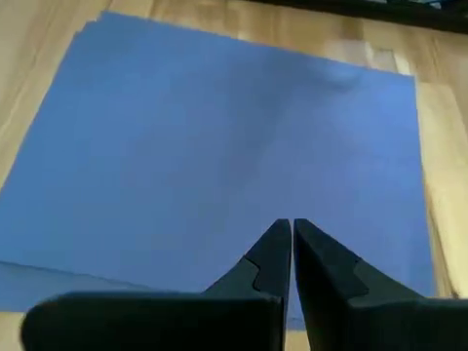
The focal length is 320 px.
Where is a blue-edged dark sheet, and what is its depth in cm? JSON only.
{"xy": [207, 135], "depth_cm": 23.6}
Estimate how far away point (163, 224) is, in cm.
20.4
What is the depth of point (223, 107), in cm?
24.9
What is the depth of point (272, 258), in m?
0.073
